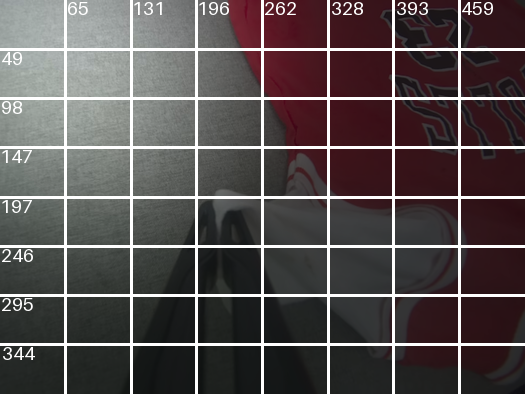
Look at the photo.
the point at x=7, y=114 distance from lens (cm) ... 14.8
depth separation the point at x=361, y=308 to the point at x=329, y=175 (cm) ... 2.9
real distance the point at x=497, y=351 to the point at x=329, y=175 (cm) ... 12.6
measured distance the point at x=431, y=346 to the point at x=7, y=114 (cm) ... 28.0
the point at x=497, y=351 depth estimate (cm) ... 14.6
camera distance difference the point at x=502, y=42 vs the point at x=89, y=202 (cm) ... 12.2
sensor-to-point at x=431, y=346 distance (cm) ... 14.2
